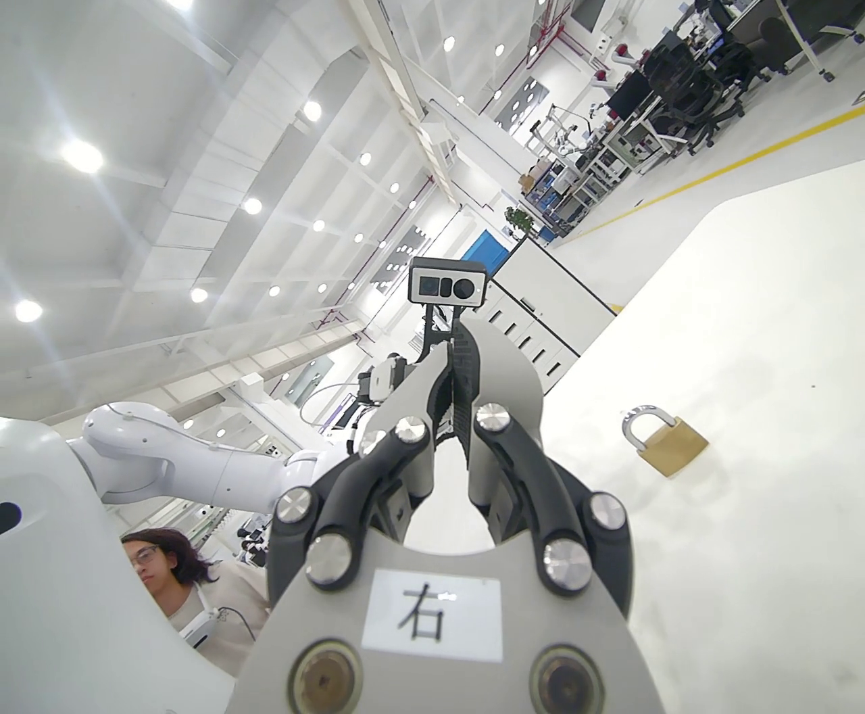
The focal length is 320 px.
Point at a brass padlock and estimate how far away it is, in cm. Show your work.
Position in the image: (674, 445)
Endpoints: (643, 458), (677, 417)
Apparent span = sqrt((677 - 643)^2 + (458 - 417)^2) = 53 px
Actual span: about 4.4 cm
Depth = focal length * actual span / apparent span = 320 * 4.4 / 53 = 26.6 cm
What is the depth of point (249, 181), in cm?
339.9
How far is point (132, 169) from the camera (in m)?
2.493
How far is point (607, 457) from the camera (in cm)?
34.9
